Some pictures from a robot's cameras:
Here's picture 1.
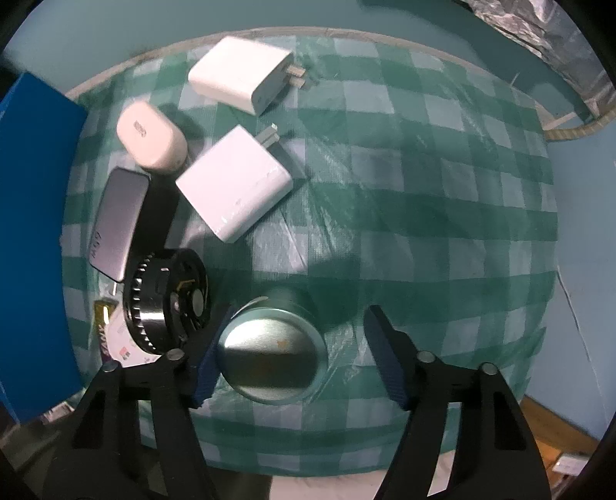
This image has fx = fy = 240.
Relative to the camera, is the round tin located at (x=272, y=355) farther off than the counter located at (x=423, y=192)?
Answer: no
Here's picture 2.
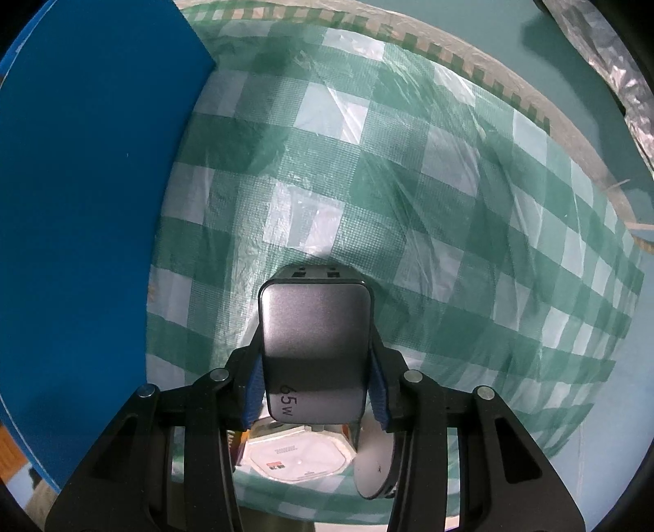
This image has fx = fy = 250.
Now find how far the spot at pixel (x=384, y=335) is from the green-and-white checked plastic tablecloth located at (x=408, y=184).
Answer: 7.8 centimetres
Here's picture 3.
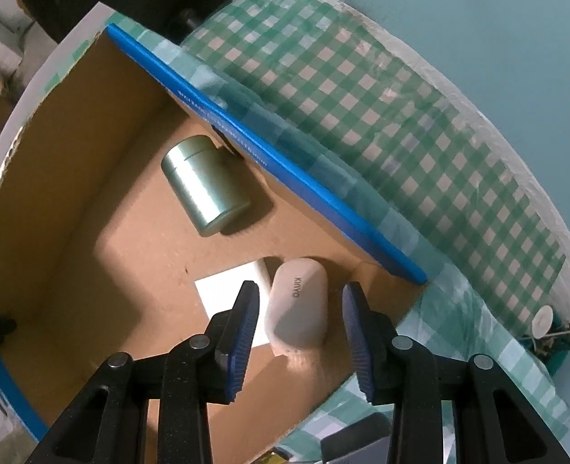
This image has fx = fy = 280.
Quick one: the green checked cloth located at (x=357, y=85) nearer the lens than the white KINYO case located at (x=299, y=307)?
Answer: no
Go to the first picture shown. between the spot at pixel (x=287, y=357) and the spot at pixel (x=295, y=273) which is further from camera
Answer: the spot at pixel (x=295, y=273)
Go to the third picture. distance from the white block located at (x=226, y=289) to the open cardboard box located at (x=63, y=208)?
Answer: 16.5 centimetres
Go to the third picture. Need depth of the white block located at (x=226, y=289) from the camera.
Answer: 18.2 centimetres
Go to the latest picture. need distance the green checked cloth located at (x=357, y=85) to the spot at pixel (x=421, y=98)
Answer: 14.6 centimetres
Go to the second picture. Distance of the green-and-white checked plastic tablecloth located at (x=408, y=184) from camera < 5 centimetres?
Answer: no
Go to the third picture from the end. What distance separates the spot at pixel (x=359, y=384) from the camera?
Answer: 13.8 centimetres
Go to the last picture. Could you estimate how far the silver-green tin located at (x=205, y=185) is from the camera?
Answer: 17.3 centimetres
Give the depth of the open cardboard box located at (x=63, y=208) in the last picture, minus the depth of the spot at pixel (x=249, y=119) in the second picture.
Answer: 7.7 centimetres
